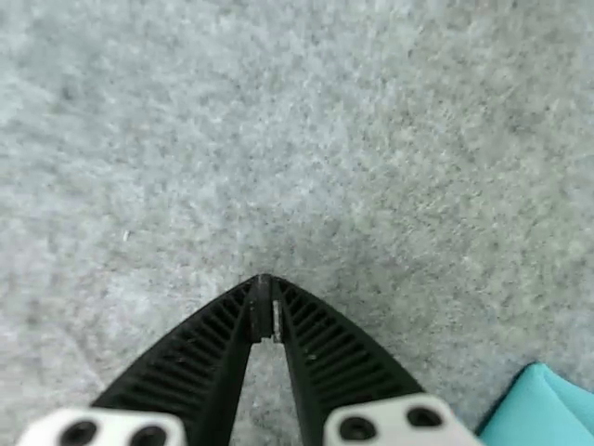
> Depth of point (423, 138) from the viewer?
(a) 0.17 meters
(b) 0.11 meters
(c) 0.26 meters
b
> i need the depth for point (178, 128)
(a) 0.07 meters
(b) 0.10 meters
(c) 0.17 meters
b
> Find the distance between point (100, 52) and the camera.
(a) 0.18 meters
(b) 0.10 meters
b
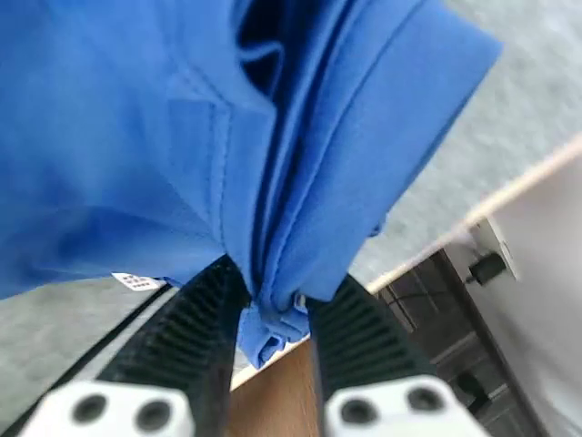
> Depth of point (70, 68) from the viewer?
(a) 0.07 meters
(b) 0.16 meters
b
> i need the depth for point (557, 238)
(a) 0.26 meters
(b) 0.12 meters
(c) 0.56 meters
c
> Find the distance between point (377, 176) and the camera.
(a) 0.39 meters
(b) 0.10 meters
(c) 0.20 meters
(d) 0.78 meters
b
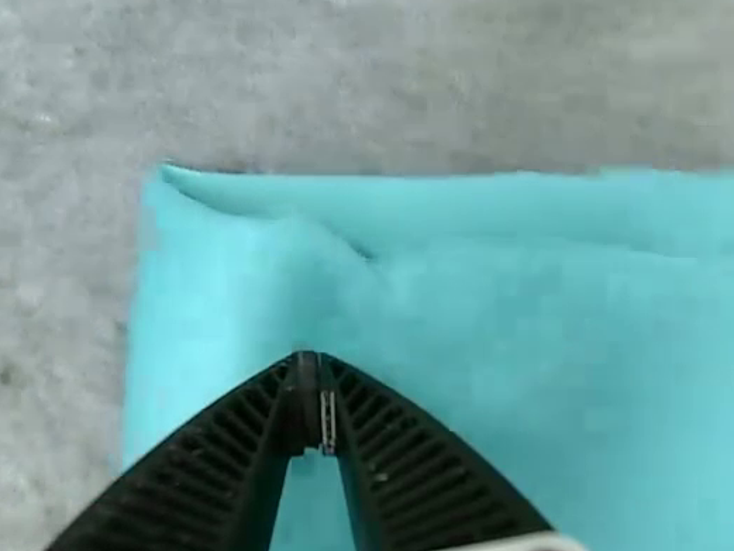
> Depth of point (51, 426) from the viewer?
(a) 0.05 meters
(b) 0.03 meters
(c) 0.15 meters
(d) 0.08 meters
c
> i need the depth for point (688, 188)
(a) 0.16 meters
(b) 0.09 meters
a
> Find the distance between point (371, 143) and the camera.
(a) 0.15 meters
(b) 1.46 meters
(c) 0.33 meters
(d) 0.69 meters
a
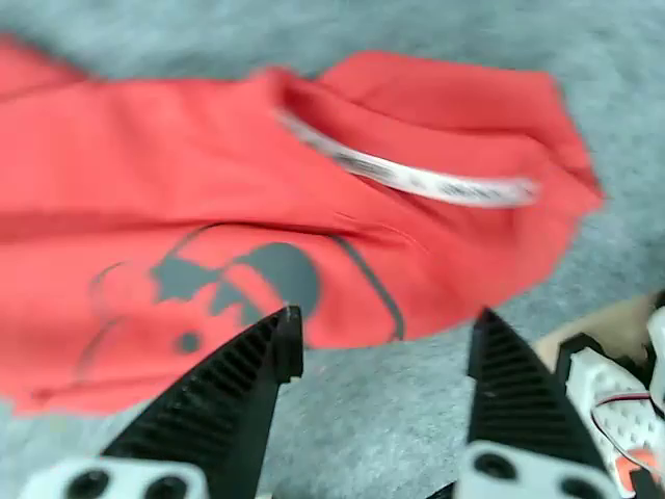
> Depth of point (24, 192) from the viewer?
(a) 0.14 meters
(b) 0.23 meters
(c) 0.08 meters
b
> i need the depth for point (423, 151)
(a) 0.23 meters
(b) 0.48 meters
a
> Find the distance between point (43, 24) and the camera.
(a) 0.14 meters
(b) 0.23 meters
b
